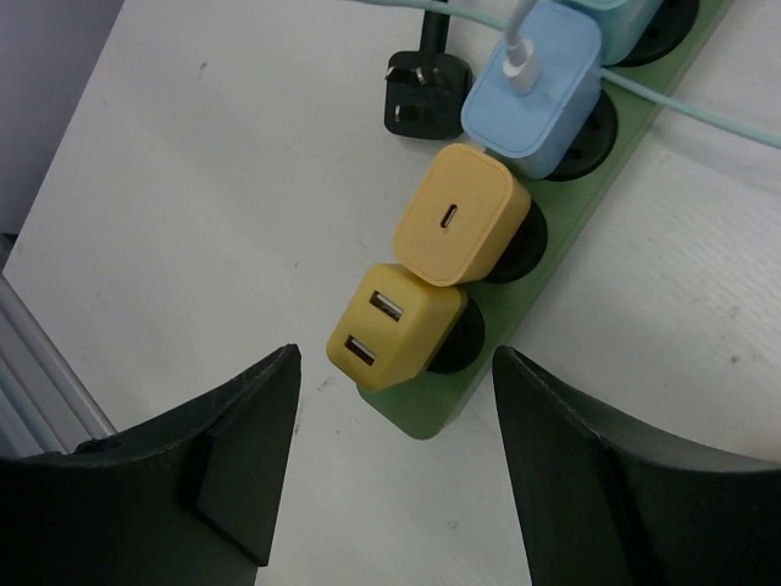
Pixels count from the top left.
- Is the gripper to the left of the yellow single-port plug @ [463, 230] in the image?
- yes
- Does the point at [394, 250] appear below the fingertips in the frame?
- No.
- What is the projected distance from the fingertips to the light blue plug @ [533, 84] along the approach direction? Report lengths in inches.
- Roughly 1.9in ahead of the tips.
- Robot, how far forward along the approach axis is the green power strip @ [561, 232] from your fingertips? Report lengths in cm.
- The green power strip @ [561, 232] is 5.2cm ahead.
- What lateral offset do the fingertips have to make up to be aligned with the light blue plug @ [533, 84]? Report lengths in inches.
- From here, 1.5in to the right.
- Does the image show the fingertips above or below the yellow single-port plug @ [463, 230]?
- The fingertips appear below the yellow single-port plug @ [463, 230] in the image.
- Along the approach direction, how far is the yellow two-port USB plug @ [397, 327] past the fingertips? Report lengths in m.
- 0.010m.
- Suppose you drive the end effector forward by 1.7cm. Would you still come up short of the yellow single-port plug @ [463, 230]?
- yes
